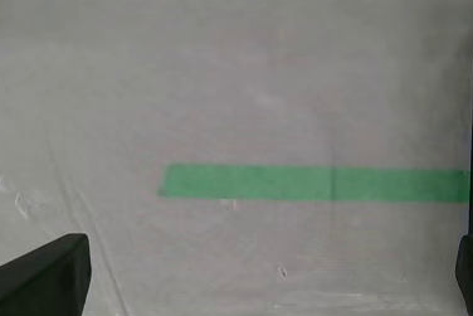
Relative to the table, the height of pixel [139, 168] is 0 cm.
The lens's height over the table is 27 cm.
